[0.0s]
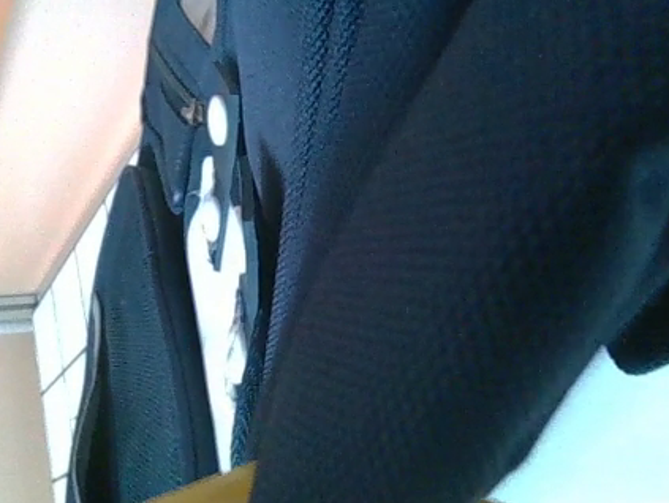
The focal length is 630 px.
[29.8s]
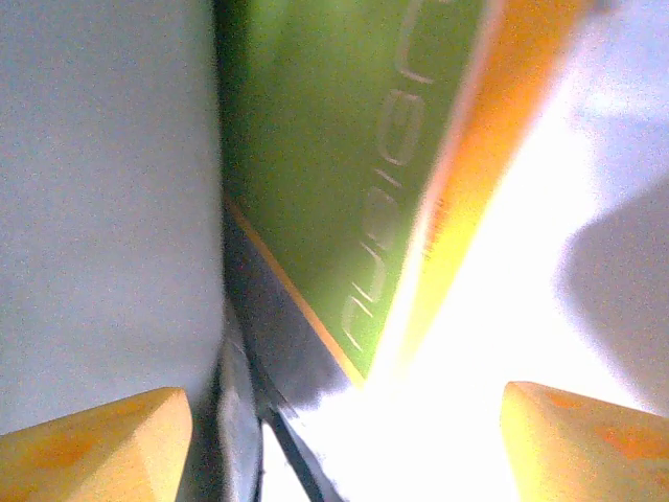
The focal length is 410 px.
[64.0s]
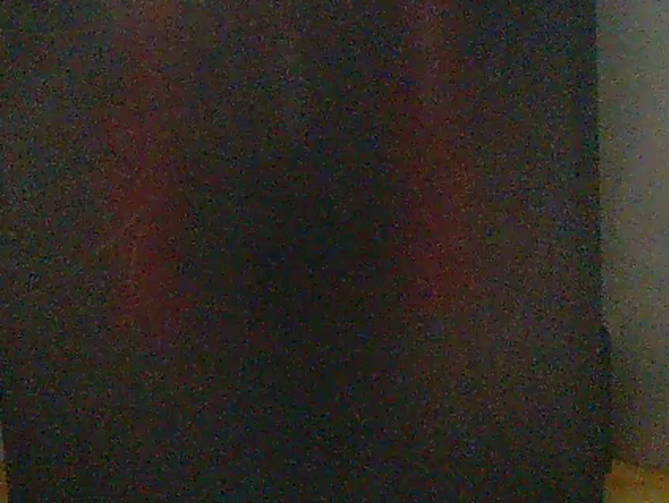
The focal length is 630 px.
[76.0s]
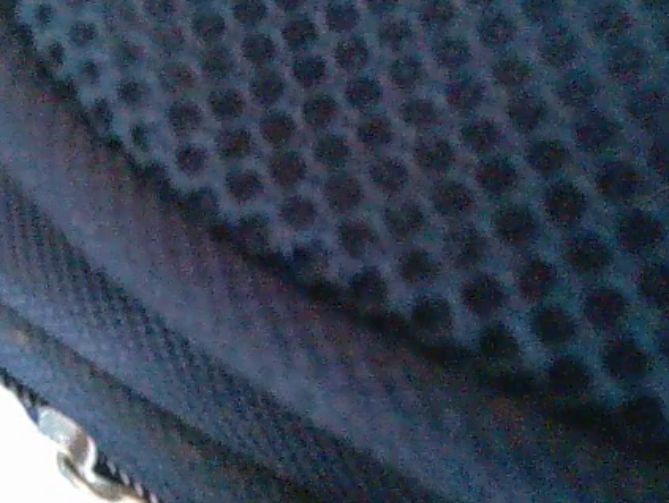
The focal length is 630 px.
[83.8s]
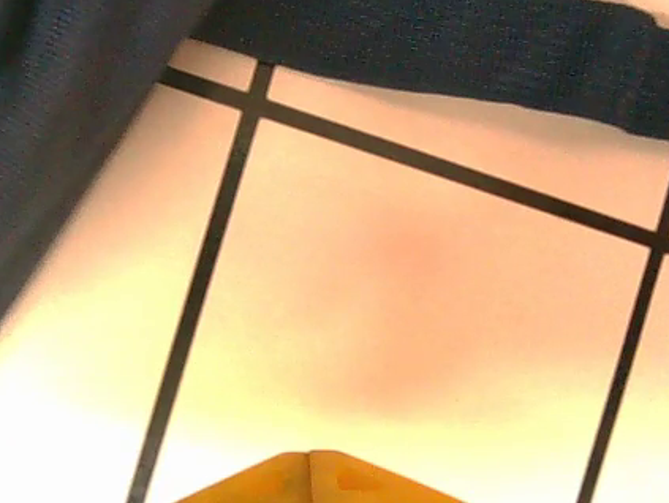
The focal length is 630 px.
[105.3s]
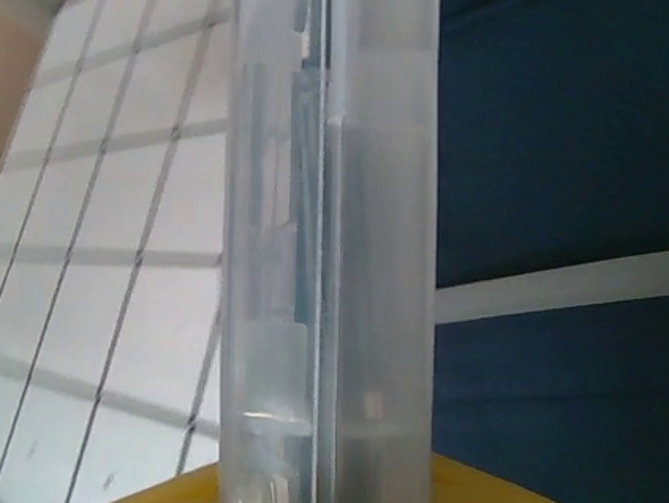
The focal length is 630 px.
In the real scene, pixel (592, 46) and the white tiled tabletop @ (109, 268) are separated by thirty-eight centimetres, point to point.
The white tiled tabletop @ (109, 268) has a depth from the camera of forty-seven centimetres.
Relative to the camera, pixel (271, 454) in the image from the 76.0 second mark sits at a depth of six centimetres.
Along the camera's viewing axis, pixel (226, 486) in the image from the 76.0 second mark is six centimetres out.
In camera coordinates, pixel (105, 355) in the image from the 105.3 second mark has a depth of forty-three centimetres.
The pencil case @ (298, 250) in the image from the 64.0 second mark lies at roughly six centimetres from the camera.
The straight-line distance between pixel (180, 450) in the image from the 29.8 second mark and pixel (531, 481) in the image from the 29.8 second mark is seven centimetres.
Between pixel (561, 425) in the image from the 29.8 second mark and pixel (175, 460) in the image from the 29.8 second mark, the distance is eight centimetres.
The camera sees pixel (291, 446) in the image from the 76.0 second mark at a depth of six centimetres.
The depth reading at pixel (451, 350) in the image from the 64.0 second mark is six centimetres.
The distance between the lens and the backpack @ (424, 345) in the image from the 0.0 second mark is five centimetres.
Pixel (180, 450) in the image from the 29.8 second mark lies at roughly nine centimetres from the camera.
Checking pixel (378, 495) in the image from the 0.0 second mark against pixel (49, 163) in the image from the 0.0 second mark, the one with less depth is pixel (378, 495) in the image from the 0.0 second mark.
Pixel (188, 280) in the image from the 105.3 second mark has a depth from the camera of forty centimetres.
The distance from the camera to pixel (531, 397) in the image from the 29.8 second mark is eight centimetres.
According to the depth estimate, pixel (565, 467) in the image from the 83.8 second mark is fifteen centimetres from the camera.
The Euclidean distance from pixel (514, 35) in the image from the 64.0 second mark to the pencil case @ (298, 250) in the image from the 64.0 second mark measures three centimetres.
